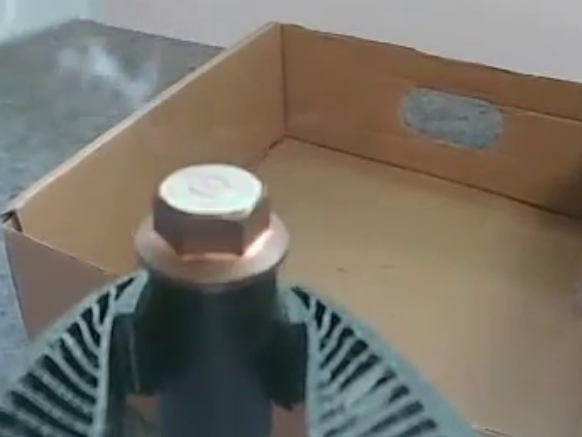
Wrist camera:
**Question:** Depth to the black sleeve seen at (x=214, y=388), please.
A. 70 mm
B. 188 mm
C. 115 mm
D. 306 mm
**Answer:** C. 115 mm

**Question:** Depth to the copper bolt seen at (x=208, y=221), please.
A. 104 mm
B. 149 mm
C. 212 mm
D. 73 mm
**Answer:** A. 104 mm

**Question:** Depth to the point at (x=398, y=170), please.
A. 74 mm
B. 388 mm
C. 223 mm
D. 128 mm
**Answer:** B. 388 mm

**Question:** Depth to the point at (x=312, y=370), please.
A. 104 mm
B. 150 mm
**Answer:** A. 104 mm

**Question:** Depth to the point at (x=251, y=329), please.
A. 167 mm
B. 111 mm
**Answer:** B. 111 mm

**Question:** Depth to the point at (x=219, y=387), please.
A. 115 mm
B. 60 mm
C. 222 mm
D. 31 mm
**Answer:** A. 115 mm

